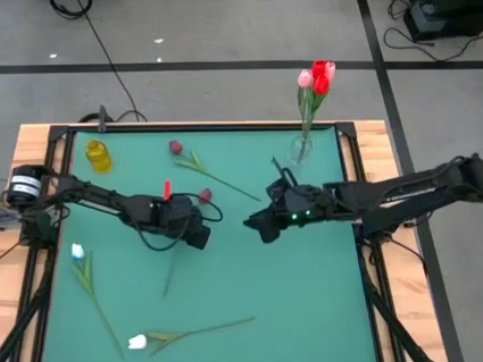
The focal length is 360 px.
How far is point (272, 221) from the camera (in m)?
0.787
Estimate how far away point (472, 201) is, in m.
0.708
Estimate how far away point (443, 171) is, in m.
0.690
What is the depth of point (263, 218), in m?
0.778
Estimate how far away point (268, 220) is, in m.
0.775
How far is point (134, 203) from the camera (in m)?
0.783
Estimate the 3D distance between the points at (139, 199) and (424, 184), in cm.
57.6
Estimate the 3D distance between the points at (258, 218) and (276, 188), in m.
0.077
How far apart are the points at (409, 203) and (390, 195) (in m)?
0.164
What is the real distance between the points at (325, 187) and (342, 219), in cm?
7.3
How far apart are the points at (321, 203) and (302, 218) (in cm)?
8.1
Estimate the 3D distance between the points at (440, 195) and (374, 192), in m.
0.171
